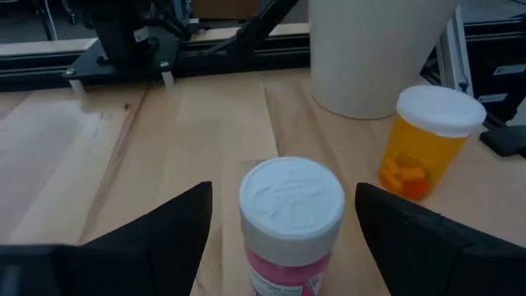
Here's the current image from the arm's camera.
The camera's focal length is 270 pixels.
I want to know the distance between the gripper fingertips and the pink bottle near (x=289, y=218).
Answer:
~2.2 cm
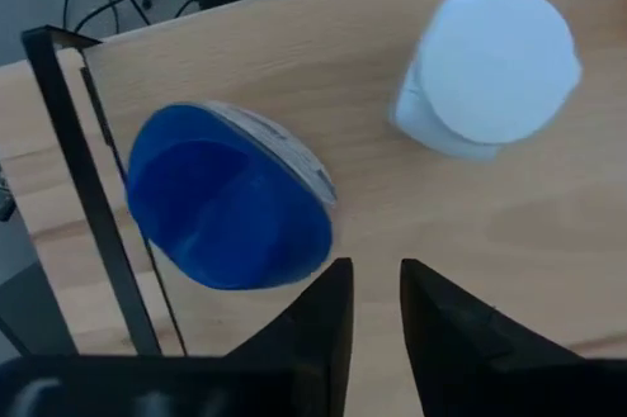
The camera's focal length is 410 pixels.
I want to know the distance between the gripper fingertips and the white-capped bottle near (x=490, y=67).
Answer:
~6.1 cm
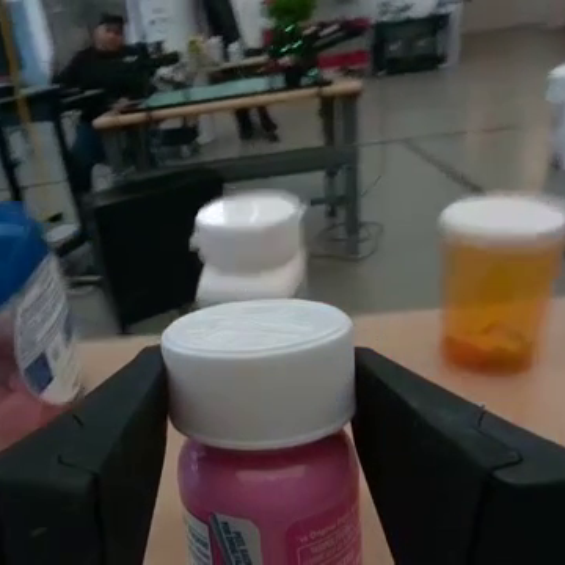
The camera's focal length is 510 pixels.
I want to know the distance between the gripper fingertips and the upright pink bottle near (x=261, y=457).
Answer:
~2.5 cm
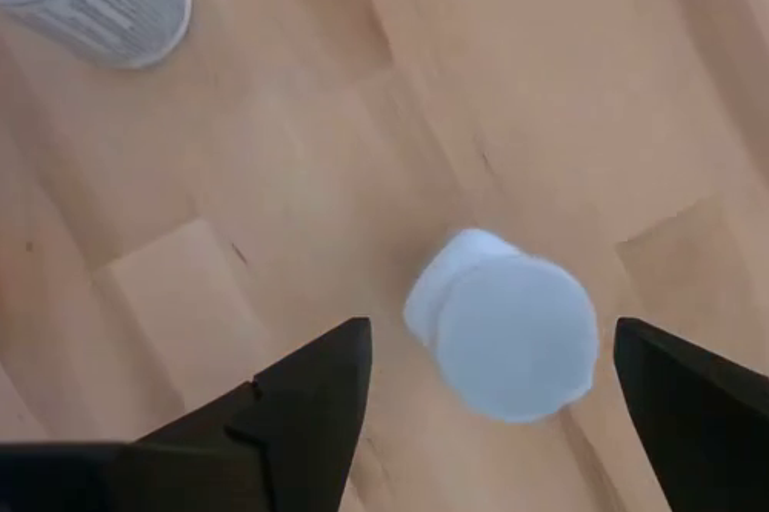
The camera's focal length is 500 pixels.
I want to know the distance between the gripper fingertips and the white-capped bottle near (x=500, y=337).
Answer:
~0.1 cm
